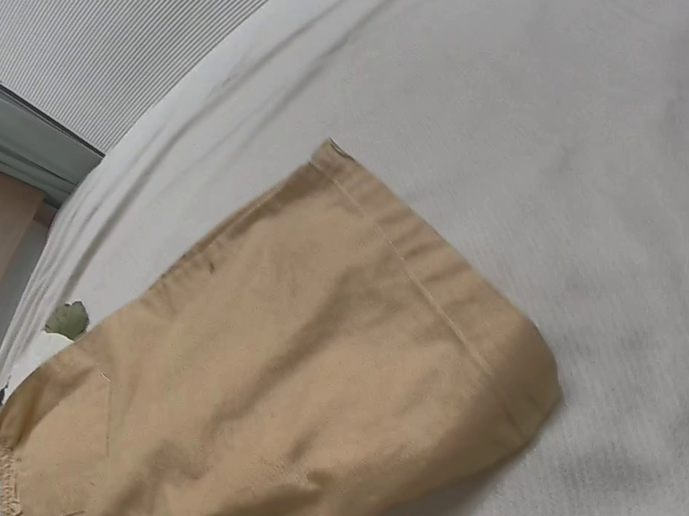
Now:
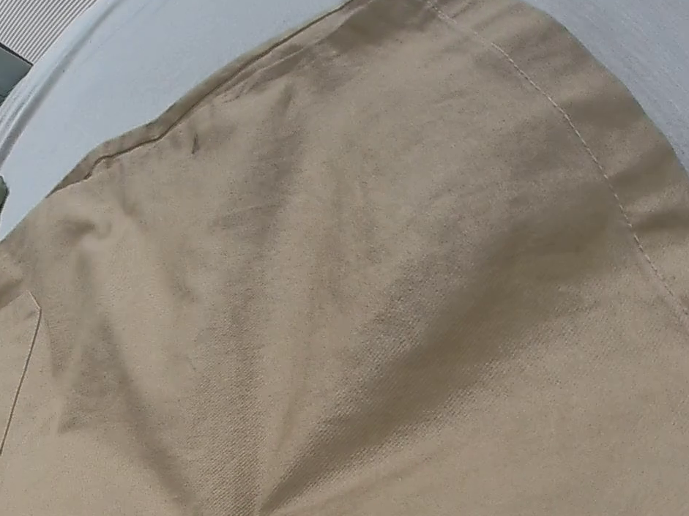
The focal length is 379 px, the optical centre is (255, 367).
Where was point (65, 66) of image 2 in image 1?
[138, 187]
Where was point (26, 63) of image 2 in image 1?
[94, 153]
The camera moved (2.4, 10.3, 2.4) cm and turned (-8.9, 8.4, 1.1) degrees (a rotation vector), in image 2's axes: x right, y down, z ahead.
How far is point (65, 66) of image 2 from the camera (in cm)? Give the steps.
Match in image 1: (138, 187)
Lens distortion: too large to triangulate
Depth ~ 45.9 cm
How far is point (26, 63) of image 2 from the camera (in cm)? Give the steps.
Match in image 1: (94, 153)
Lens distortion: too large to triangulate
Depth ~ 88.4 cm
